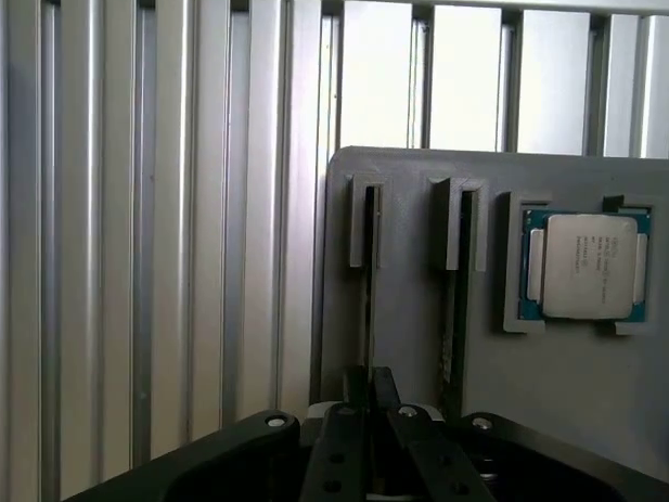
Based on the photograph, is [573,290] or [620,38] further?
[620,38]

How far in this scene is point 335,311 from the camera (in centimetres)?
18.5

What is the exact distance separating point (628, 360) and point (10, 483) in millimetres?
278

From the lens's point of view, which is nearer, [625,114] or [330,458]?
[330,458]

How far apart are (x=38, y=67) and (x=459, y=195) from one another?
0.186 meters

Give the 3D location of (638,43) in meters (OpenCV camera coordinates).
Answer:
(0.137, -0.094, 0.193)

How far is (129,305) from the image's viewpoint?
186mm

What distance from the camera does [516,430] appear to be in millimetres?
96

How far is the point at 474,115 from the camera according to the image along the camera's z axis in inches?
7.46

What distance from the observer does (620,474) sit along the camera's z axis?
7.9 cm

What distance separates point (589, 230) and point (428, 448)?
0.414ft

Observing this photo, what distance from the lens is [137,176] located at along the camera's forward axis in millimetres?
187

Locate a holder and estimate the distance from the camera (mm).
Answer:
(411, 318), 183 mm

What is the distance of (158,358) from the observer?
0.613ft

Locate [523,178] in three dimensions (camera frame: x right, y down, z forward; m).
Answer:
(0.081, -0.031, 0.183)

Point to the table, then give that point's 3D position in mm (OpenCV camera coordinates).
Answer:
(203, 209), at (-58, -18, 187)

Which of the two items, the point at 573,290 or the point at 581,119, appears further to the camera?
the point at 581,119

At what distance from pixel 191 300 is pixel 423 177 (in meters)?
0.115

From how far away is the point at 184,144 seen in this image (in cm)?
18.7
